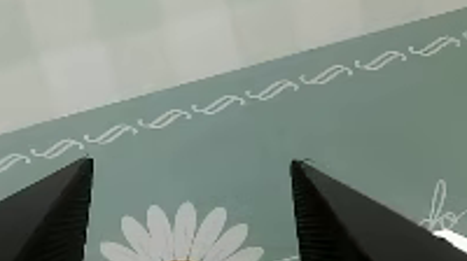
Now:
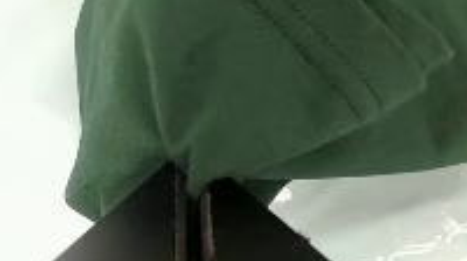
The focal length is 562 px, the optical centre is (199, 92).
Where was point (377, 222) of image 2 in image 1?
out of view
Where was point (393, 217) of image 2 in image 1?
out of view
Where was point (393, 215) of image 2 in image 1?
out of view
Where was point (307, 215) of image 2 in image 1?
out of view
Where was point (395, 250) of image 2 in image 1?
out of view
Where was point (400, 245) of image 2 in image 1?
out of view
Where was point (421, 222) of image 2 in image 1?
out of view
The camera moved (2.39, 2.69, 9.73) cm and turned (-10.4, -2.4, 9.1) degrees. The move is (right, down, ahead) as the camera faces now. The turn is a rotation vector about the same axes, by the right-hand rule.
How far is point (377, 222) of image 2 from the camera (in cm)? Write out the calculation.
Match in image 1: out of view, so can't triangulate
Depth by eye ≈ 31.3 cm
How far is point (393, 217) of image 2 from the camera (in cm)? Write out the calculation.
Match in image 1: out of view, so can't triangulate
Depth by eye ≈ 31.2 cm
